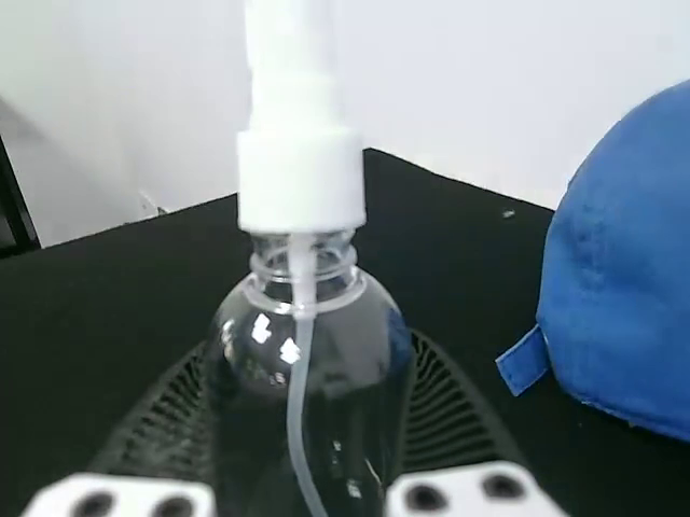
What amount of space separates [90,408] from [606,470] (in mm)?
201

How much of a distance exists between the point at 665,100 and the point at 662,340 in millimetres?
95

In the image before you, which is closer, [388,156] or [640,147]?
[640,147]

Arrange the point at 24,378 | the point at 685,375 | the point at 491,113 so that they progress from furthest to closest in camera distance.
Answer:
the point at 491,113 → the point at 24,378 → the point at 685,375

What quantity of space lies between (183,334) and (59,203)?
1.587 metres

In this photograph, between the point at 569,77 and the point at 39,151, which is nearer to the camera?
the point at 569,77

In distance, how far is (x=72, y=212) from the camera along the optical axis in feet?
5.297

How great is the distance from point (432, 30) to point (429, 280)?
25.7 cm

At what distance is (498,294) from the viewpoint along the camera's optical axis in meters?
0.263

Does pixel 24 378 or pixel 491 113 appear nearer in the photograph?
pixel 24 378

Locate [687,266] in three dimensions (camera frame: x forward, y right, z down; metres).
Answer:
(0.156, 0.111, 0.004)

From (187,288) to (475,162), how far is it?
0.276 meters

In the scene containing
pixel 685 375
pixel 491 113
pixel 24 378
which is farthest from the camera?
pixel 491 113

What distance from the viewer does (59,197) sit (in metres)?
1.578

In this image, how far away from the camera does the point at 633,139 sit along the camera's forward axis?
187 mm

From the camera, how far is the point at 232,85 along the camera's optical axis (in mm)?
717

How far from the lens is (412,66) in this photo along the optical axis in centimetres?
45.5

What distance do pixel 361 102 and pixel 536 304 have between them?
1.098 feet

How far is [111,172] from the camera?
4.341 feet

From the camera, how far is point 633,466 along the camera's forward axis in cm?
16.9

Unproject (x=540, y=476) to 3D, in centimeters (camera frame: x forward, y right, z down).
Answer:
(16.9, 6.9, 7.7)

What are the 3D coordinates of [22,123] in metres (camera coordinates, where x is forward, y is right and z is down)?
(1.501, -0.968, -0.399)

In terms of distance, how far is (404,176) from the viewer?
415 millimetres
